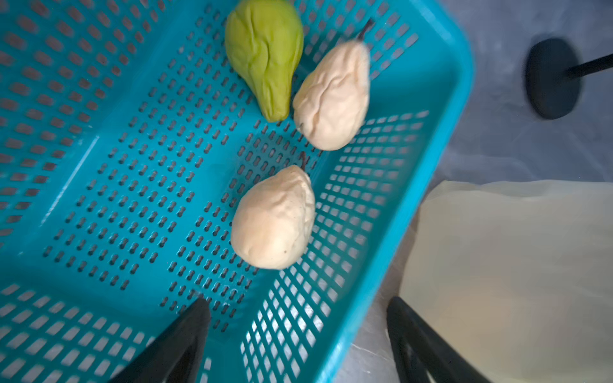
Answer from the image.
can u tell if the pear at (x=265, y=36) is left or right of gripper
left
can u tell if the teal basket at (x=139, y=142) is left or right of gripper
left
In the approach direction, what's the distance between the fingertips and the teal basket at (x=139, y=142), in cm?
12.6
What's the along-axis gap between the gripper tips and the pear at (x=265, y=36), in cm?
12.6
